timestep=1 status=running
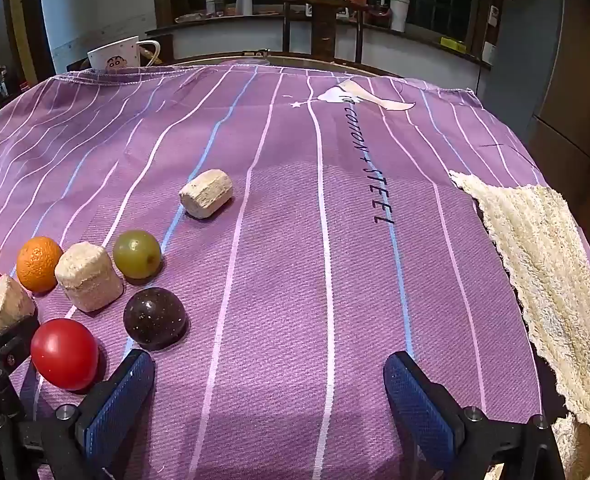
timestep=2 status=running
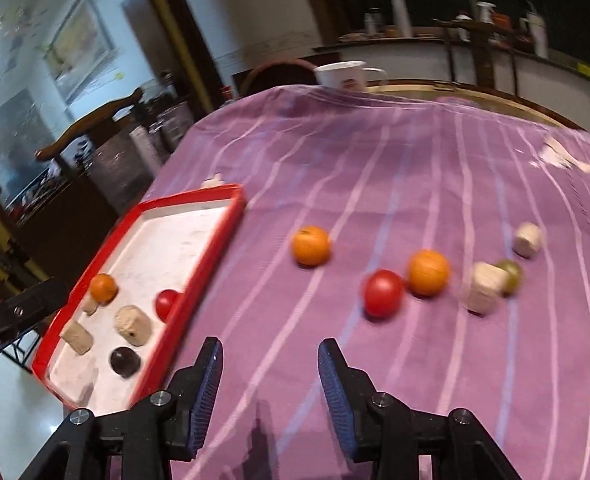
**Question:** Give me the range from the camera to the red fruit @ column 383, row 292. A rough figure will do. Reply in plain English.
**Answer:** About 18 cm.

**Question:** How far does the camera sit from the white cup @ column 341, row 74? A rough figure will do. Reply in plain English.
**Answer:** Close to 47 cm.

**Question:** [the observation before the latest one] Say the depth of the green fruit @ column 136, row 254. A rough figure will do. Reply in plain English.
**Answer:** Looks like 12 cm.

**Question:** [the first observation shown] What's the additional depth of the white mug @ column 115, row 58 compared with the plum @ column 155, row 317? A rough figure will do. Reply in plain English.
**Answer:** I'd say 24 cm.

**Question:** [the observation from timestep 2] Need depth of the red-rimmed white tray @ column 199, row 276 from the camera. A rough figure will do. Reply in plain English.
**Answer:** The red-rimmed white tray @ column 199, row 276 sits about 24 cm away.

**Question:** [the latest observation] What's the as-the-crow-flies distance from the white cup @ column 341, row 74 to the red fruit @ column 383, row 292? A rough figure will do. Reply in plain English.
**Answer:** 46 cm or so.

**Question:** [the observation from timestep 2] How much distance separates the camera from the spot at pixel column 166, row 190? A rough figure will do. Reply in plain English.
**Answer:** Looks like 47 cm.

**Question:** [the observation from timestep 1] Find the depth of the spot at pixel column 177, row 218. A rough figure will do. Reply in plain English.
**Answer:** Somewhere near 16 cm.

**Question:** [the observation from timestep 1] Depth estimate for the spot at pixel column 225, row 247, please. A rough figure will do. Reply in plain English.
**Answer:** 15 cm, roughly.

